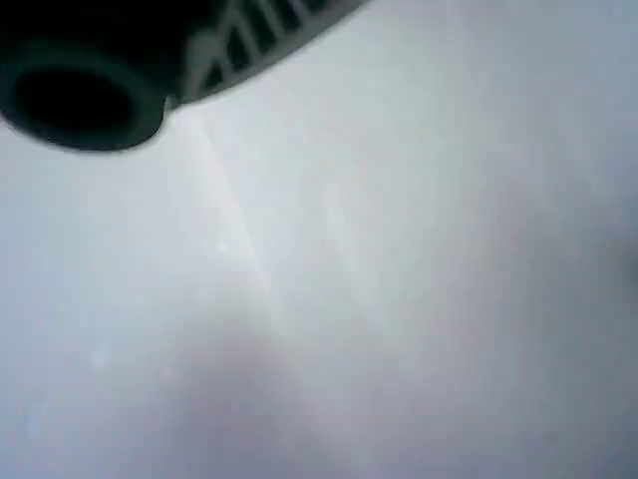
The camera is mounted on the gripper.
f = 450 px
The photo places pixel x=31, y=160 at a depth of 20.3 cm.
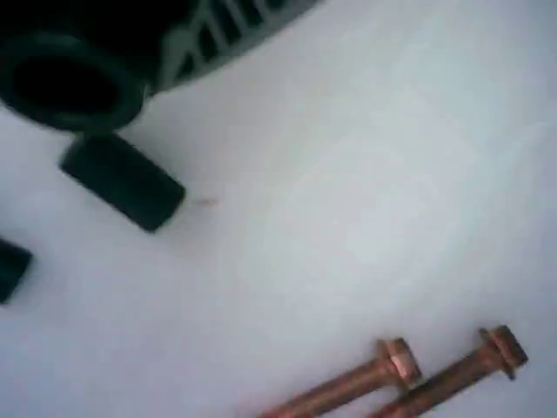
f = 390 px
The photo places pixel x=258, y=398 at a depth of 22.7 cm.
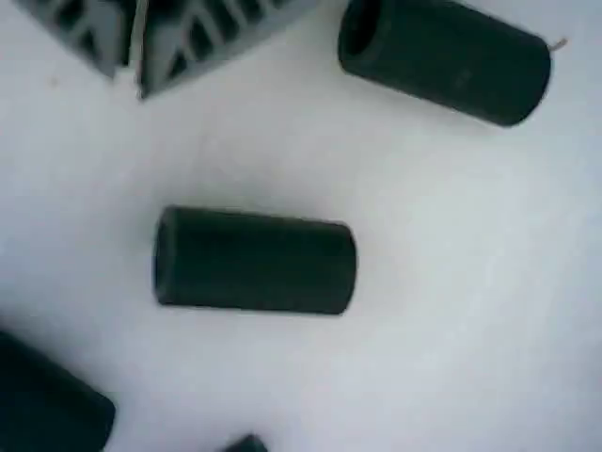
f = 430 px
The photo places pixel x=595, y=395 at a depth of 14.3 cm.
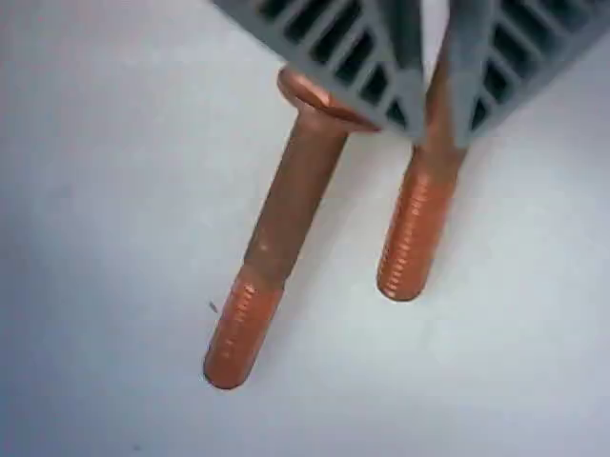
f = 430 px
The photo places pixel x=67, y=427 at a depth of 14.0 cm.
